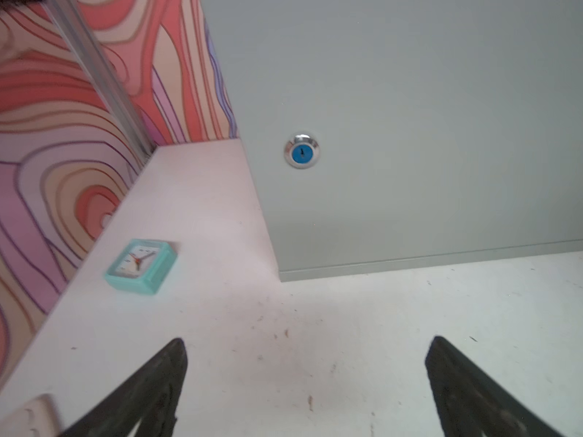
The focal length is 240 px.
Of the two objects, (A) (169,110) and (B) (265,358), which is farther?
(A) (169,110)

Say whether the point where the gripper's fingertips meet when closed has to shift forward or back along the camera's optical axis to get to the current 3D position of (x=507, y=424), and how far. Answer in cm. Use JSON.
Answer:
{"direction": "back", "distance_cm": 3.9}

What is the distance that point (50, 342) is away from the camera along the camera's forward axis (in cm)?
30.5

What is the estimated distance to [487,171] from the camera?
199 mm

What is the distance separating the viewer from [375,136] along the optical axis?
0.577 feet

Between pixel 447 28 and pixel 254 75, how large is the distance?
0.367 feet

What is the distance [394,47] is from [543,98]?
0.116 metres

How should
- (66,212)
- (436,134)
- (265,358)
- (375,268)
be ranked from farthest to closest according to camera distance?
(66,212) > (375,268) > (265,358) > (436,134)

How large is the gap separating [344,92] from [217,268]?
10.50 inches

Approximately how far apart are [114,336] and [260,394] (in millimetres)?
187

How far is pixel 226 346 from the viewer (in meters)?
0.272

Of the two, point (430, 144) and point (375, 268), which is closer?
point (430, 144)

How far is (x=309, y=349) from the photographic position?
0.844ft

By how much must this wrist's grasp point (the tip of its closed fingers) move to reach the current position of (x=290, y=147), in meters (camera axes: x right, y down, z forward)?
(-0.005, -0.098, 0.084)

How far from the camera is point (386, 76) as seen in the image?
14.7 cm

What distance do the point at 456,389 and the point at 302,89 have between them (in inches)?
6.08

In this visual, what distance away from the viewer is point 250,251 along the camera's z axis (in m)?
0.351

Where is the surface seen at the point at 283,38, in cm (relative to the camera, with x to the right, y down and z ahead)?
(-0.4, -9.3, 13.4)

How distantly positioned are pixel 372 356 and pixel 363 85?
232mm

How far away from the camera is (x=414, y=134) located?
17.4cm

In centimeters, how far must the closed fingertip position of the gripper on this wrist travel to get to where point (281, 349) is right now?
18.6

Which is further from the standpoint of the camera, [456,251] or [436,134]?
[456,251]

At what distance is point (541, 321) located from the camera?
24.0 cm

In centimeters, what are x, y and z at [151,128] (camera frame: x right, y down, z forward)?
(-32.8, -19.9, 59.3)

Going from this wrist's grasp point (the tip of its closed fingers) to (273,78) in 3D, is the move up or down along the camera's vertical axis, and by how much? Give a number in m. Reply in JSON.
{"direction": "up", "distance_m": 0.129}

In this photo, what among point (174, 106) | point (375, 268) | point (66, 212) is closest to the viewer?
point (375, 268)

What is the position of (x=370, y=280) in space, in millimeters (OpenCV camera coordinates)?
(98, 71, 297)
